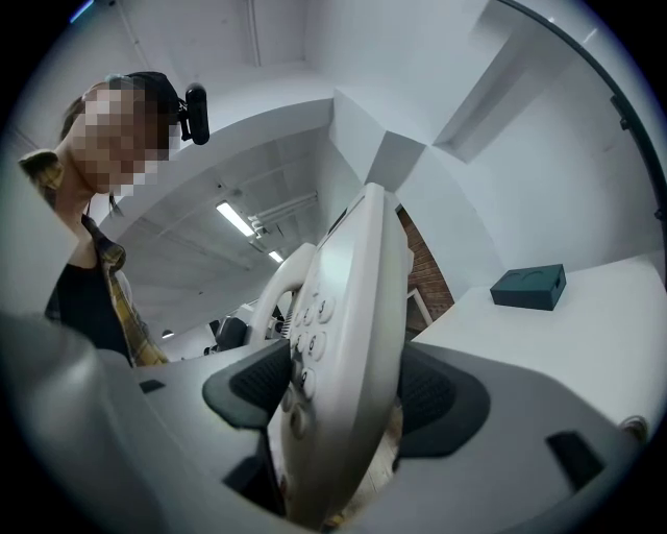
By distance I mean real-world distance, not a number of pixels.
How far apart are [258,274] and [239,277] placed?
71.2 centimetres

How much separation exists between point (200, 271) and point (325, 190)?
4239 mm

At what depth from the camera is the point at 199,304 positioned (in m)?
4.103

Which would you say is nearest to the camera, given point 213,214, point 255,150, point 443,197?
point 443,197

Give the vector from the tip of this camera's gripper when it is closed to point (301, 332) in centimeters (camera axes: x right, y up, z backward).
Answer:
(-1.6, 0.6, 0.3)

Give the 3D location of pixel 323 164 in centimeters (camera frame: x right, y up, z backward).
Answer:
(-14.7, 134.2, -191.1)

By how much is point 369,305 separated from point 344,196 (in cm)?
194.8

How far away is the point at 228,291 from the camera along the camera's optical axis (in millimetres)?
4652

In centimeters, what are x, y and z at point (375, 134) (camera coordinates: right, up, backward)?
(19.8, 62.8, -62.2)

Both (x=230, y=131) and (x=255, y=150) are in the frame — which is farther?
(x=255, y=150)

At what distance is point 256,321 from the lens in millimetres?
143

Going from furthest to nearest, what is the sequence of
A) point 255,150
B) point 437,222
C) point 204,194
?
1. point 204,194
2. point 255,150
3. point 437,222

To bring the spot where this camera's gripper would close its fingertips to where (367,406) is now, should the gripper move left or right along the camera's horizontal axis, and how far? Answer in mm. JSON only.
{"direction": "right", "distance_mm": 21}

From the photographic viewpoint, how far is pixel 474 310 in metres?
0.498

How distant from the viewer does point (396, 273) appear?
8.6 cm

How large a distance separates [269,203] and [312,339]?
322.5cm

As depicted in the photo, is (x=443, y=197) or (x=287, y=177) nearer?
(x=443, y=197)

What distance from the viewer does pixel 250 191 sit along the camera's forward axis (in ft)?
7.560

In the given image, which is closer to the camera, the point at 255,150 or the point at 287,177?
the point at 255,150

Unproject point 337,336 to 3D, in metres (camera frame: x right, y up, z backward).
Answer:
(0.001, -0.031, -0.065)

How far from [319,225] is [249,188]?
175.2 centimetres

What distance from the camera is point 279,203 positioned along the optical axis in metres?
2.936

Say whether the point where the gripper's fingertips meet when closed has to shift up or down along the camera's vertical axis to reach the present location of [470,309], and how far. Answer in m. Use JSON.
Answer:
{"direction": "down", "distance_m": 0.135}

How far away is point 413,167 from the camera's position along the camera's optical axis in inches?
27.82

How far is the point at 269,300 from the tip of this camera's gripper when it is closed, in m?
0.082

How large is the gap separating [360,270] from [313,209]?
3.638 meters

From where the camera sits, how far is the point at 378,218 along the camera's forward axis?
0.092m
